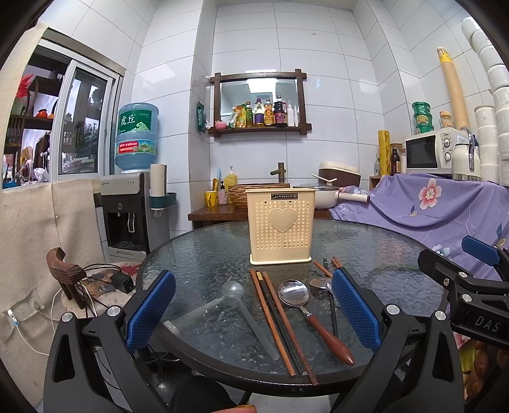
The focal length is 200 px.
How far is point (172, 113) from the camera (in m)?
1.033
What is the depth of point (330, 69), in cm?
124.3
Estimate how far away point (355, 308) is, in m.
0.078
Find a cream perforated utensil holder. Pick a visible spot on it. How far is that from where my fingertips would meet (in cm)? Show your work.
Where the fingertips would meet: pixel (253, 264), depth ≈ 13.1 cm
Cream perforated utensil holder: pixel (281, 226), depth ≈ 38.9 cm
Ahead = object depth - fingertip depth = 38.9 - 13.1 = 25.8 cm
Right of the fingertips ≈ 5.4 cm
Down from the fingertips ≈ -0.9 cm
Total distance = sqrt(ahead^2 + right^2 + down^2) = sqrt(25.8^2 + 5.4^2 + (-0.9)^2) = 26.4 cm
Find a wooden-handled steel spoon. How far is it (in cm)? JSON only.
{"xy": [310, 317], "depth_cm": 21.8}
